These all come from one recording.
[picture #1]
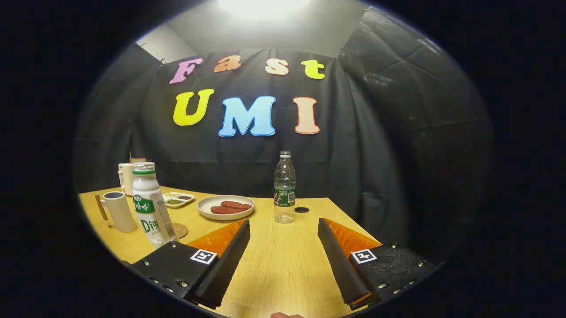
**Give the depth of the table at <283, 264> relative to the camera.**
about 19.7cm

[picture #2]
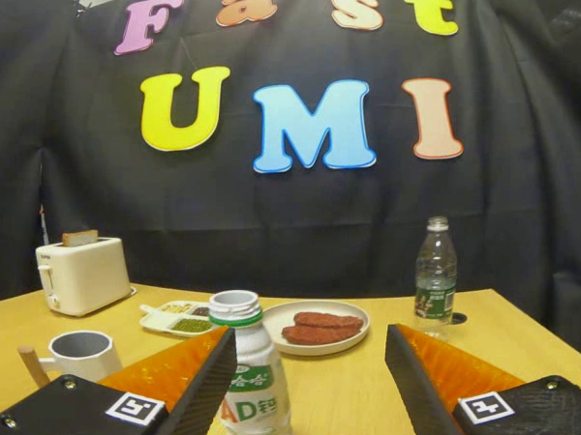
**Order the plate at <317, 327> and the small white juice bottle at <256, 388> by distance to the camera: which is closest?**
the small white juice bottle

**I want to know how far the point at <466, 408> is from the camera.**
about 6.3cm

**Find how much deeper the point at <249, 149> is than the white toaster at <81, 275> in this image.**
about 29.4cm

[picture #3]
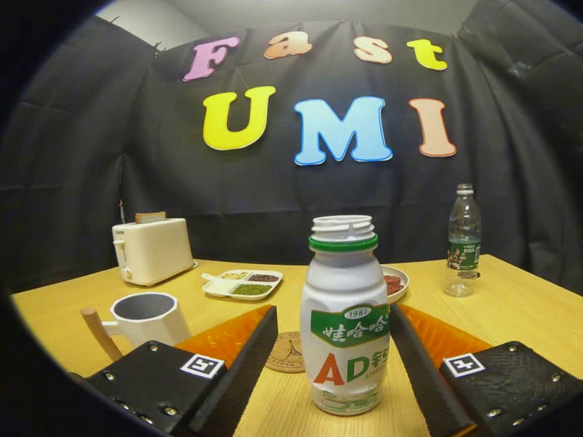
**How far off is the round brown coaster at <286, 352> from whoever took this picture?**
about 23.5cm

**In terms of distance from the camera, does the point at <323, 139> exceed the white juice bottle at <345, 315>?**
yes

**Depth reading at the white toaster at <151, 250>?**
about 45.9cm

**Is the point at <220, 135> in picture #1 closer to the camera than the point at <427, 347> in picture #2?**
no

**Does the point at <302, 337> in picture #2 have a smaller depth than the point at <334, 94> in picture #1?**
yes

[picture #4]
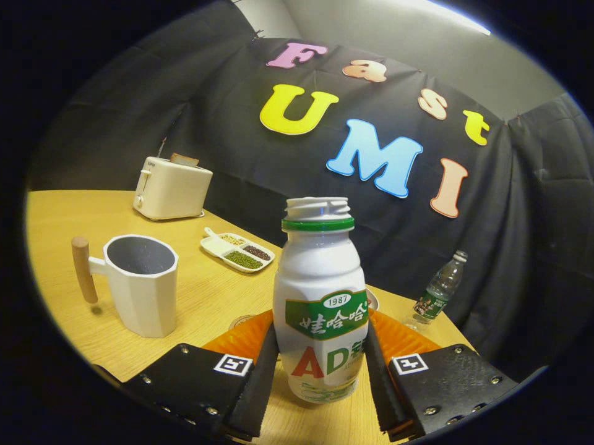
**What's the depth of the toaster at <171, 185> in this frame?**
about 40.5cm

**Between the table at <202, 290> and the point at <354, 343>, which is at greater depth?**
the table at <202, 290>

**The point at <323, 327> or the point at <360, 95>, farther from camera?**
the point at <360, 95>

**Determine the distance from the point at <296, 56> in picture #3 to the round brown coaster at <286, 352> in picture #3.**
about 102.6cm

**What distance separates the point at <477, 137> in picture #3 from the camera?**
about 59.7cm

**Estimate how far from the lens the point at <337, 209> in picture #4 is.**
about 9.4cm

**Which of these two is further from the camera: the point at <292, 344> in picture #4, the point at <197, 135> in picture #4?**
the point at <197, 135> in picture #4

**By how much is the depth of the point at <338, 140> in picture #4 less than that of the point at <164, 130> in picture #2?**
17.3cm

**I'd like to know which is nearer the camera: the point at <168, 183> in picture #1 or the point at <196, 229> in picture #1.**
the point at <196, 229> in picture #1

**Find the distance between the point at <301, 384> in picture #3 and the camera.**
about 17.8cm

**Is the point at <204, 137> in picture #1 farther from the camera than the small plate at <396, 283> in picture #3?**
yes

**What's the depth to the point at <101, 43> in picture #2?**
about 85.0cm

